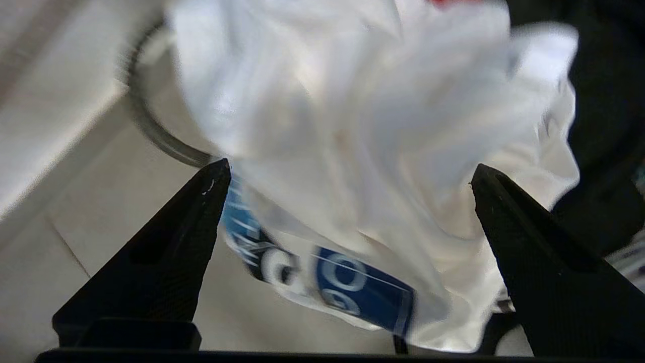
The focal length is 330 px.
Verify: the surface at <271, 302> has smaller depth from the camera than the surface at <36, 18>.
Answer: No.
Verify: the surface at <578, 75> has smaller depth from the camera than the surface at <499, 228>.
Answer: No.
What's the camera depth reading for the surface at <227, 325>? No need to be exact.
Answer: 65 centimetres.
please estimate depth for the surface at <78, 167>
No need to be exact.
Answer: 64 centimetres.
